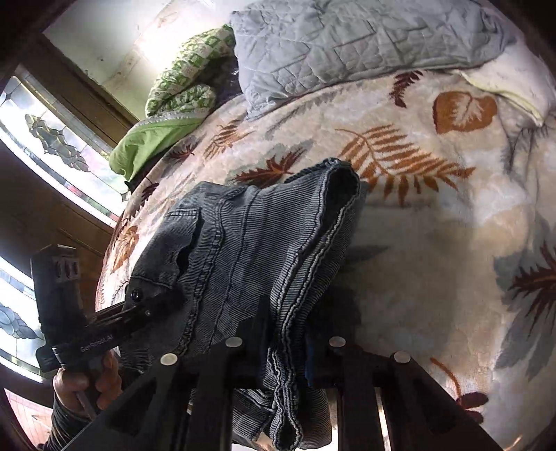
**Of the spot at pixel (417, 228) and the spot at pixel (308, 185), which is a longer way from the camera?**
spot at pixel (417, 228)

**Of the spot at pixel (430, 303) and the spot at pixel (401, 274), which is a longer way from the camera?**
spot at pixel (401, 274)

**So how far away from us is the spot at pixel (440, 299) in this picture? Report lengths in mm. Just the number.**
120

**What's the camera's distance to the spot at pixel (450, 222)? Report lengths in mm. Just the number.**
135

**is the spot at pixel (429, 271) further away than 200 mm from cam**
No

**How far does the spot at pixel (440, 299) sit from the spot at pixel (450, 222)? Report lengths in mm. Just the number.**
65

